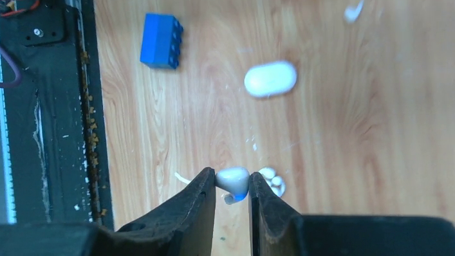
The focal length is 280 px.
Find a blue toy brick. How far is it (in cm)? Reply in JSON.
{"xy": [163, 29], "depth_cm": 35.7}
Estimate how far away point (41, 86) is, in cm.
40.4
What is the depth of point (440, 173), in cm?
35.2
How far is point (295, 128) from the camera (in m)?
0.370
